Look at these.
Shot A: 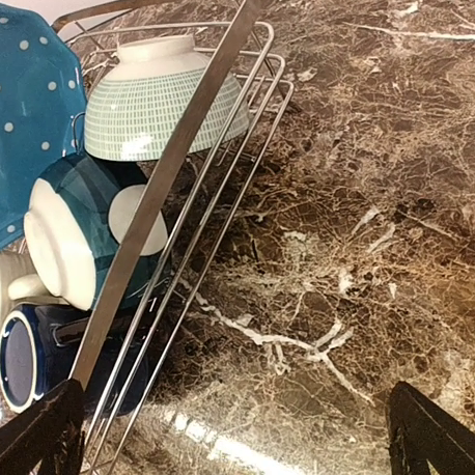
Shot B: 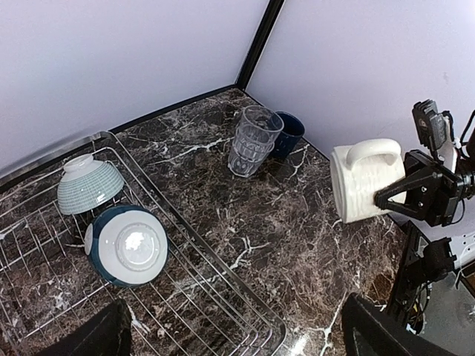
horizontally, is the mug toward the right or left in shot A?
Left

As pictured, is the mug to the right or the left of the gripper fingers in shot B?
Right

